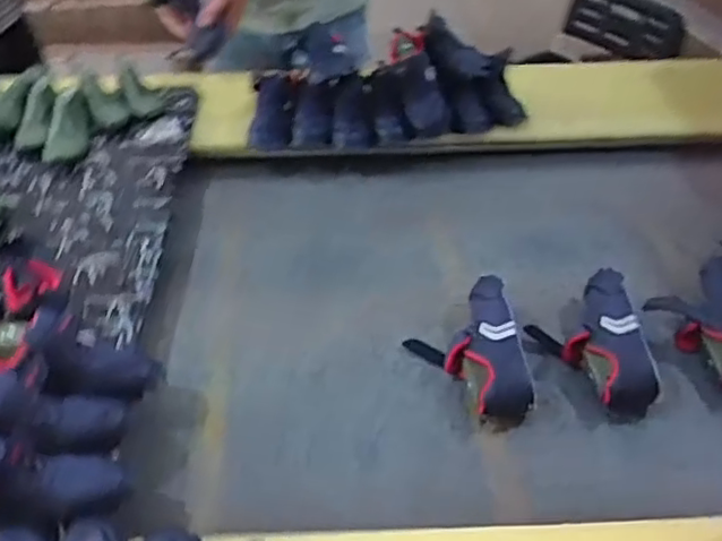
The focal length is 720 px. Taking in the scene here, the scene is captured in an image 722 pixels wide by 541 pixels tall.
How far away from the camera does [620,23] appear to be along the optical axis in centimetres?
209.3

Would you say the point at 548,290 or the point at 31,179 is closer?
the point at 548,290

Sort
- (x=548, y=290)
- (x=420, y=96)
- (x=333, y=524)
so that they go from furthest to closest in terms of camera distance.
1. (x=420, y=96)
2. (x=548, y=290)
3. (x=333, y=524)

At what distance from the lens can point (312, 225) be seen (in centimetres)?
118.4

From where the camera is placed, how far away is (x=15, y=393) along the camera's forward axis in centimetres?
78.0

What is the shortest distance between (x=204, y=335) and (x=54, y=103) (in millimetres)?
597

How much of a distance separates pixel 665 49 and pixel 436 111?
912mm

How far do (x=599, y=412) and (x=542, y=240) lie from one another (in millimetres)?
368

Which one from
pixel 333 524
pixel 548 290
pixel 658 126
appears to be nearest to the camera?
pixel 333 524

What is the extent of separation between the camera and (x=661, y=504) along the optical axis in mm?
848

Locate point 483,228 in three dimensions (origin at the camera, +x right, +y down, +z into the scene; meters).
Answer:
(0.200, -0.069, 1.174)

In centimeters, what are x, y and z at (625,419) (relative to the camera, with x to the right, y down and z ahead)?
(33.4, 18.8, 90.8)

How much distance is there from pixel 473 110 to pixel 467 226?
29.6cm

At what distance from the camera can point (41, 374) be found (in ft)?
2.508

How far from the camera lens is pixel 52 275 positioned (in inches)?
38.44

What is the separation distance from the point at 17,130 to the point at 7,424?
27.90 inches

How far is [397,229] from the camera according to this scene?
1166mm

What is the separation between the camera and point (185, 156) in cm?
131.2

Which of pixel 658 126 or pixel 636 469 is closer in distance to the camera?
pixel 636 469

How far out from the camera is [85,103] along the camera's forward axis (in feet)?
4.552

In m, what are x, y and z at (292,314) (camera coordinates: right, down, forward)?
(-0.104, 0.066, 1.089)

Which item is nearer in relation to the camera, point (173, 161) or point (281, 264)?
point (281, 264)

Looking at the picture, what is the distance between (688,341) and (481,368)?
0.955 feet
